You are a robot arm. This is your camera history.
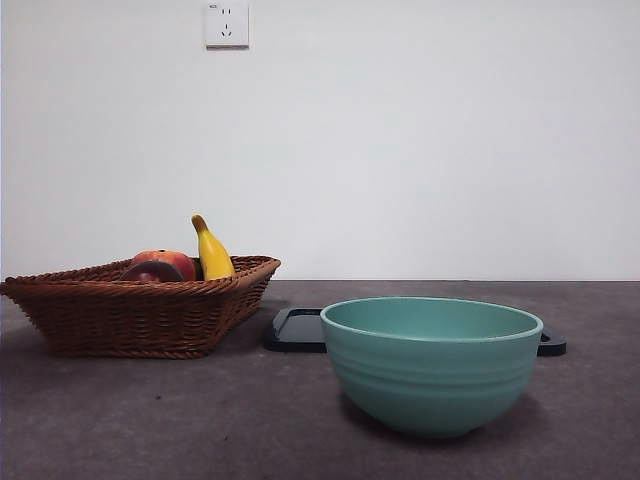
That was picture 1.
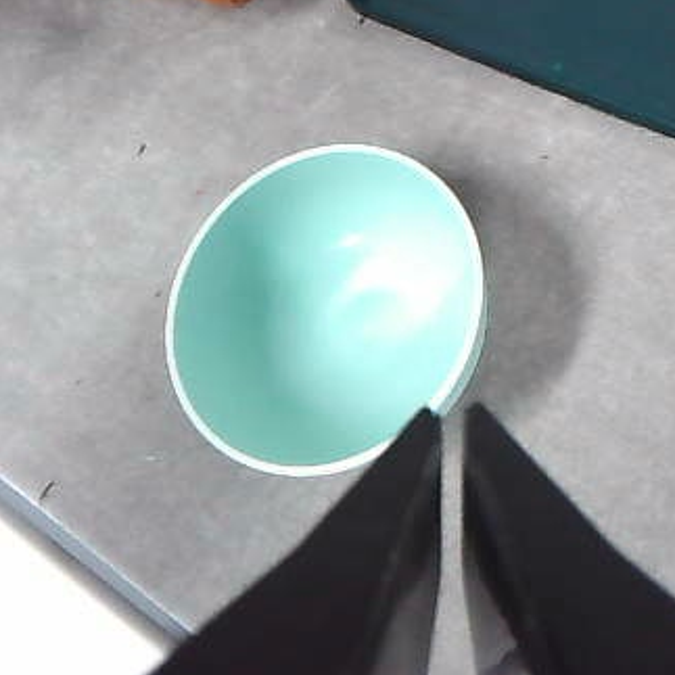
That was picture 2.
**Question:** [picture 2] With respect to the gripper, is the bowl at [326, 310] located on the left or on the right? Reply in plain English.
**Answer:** left

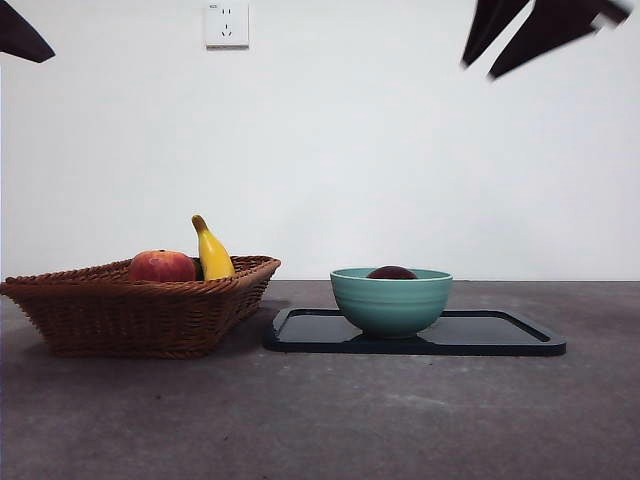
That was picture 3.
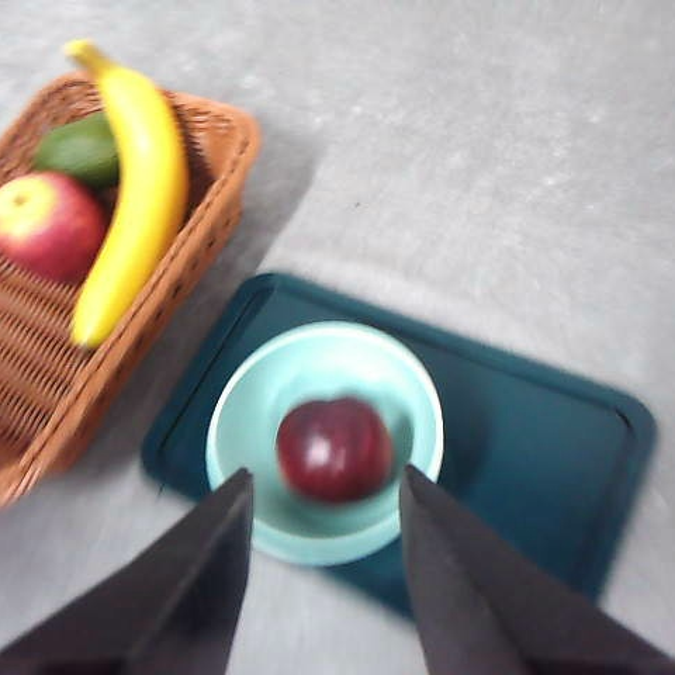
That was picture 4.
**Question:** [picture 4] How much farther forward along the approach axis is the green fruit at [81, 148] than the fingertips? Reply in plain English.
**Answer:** About 34.5 centimetres, forward only.

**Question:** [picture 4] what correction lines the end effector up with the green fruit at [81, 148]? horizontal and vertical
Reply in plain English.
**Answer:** Just 16.5 centimetres left and 3.4 centimetres up.

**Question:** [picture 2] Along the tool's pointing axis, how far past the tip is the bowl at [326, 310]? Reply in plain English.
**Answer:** Estimated 24.6 centimetres.

